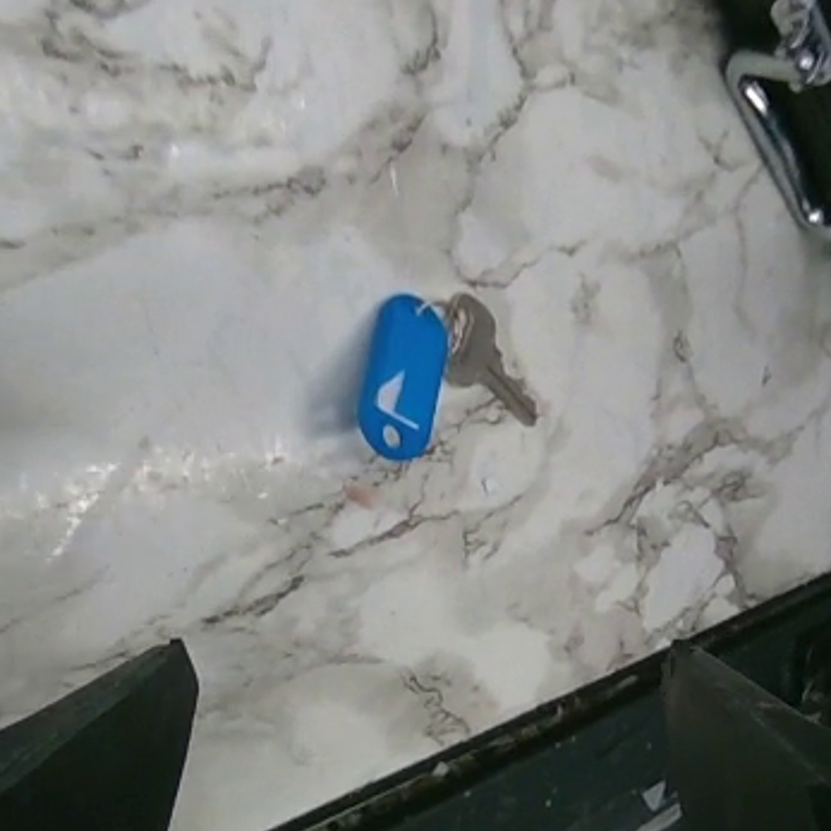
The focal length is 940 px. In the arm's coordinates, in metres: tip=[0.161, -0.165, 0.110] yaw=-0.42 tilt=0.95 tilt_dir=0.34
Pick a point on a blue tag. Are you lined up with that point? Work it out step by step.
Blue tag: at (408, 348)
Spot straight below the gripper: (136, 551)
Error right in the image ≈ 0.074 m
Error up in the image ≈ 0.043 m
Image right, in the arm's axes = (cos(yaw), sin(yaw)) = (cos(-0.42), sin(-0.42)) = (0.913, -0.408)
Image up, in the arm's axes = (-sin(yaw), cos(yaw)) = (0.408, 0.913)
Move = error right * image right + error up * image up = 0.074 * (0.913, -0.408) + 0.043 * (0.408, 0.913) = (0.085, 0.009) m
New position = tip + move = (0.161, -0.165) + (0.085, 0.009) = (0.246, -0.156) m
Length of the move = sqrt(0.085^2 + 0.009^2) = 0.085 m
Lined up (within 0.02 m)? 0.085 >= 0.02, so no
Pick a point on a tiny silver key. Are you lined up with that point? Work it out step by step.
Tiny silver key: at (472, 329)
Spot straight below the gripper: (136, 551)
Error right in the image ≈ 0.105 m
Error up in the image ≈ 0.046 m
Image right, in the arm's axes = (cos(yaw), sin(yaw)) = (cos(-0.42), sin(-0.42)) = (0.913, -0.408)
Image up, in the arm's axes = (-sin(yaw), cos(yaw)) = (0.408, 0.913)
Move = error right * image right + error up * image up = 0.105 * (0.913, -0.408) + 0.046 * (0.408, 0.913) = (0.115, -0.001) m
New position = tip + move = (0.161, -0.165) + (0.115, -0.001) = (0.276, -0.166) m
Length of the move = sqrt(0.115^2 + (-0.001)^2) = 0.115 m
Lined up (within 0.02 m)? 0.115 >= 0.02, so no
